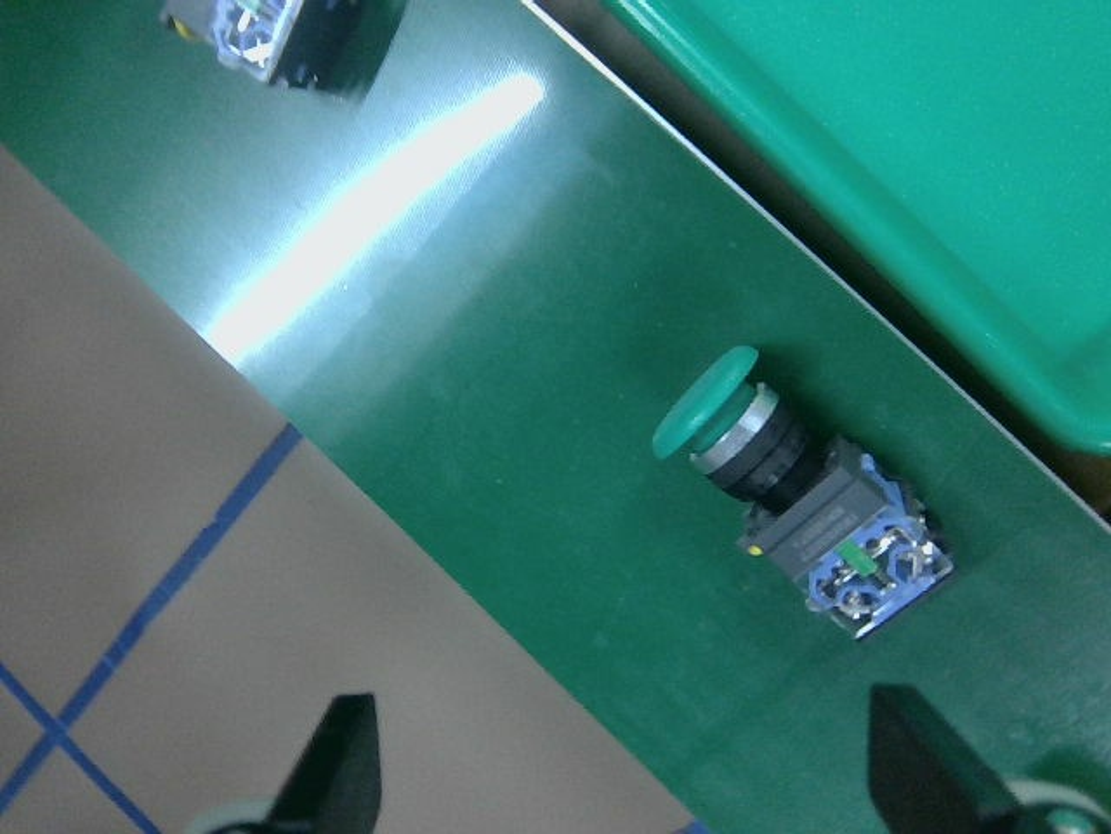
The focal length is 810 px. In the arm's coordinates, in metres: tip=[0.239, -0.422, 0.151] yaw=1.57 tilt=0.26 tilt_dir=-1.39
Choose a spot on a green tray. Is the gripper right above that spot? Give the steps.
Green tray: pixel (943, 129)
Going straight down, the gripper lands at: (671, 562)
Error right in the picture ≈ 0.080 m
Error up in the picture ≈ 0.131 m
Picture right, in the arm's axes = (cos(yaw), sin(yaw)) = (cos(1.57), sin(1.57)) = (0.001, 1.000)
Picture up, in the arm's axes = (-sin(yaw), cos(yaw)) = (-1.000, 0.001)
Move = error right * picture right + error up * picture up = 0.080 * (0.001, 1.000) + 0.131 * (-1.000, 0.001) = (-0.131, 0.080) m
Target = tip + move = (0.239, -0.422) + (-0.131, 0.080) = (0.108, -0.342) m
Distance to move = sqrt((-0.131)^2 + 0.080^2) = 0.153 m
Lined up (within 0.02 m)? 0.153 >= 0.02, so no
